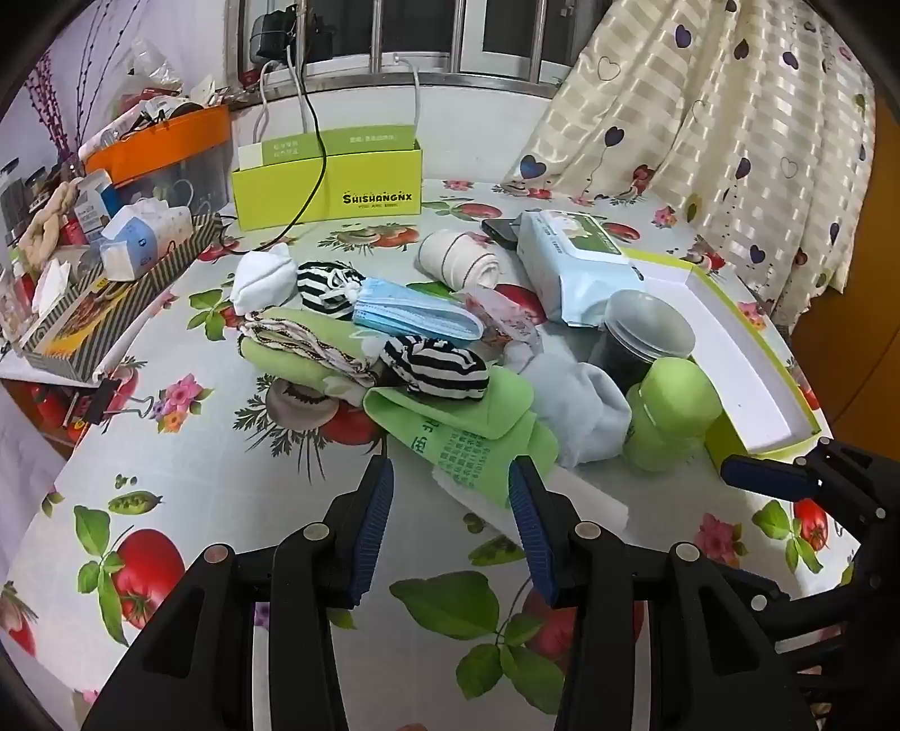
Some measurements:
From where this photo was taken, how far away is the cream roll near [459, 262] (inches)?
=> 11.0 in
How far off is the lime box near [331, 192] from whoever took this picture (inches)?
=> 15.8 in
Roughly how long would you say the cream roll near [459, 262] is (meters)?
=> 0.078 m
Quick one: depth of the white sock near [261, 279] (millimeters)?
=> 244 mm
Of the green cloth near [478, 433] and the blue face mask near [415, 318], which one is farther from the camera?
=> The blue face mask
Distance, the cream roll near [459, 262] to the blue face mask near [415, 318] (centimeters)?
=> 9.3 cm
